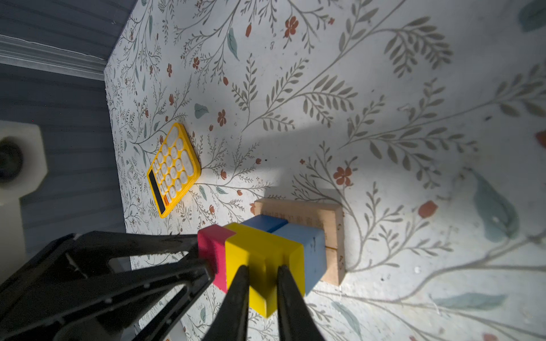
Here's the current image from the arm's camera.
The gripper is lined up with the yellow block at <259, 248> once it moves 0.1cm left and 0.6cm up.
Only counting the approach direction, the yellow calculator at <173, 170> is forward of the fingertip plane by 18.8cm.
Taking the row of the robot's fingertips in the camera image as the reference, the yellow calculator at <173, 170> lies above it.
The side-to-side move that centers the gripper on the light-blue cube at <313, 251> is 3.2cm right.
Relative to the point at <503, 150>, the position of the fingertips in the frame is lower.
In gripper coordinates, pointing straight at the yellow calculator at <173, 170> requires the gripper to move down.
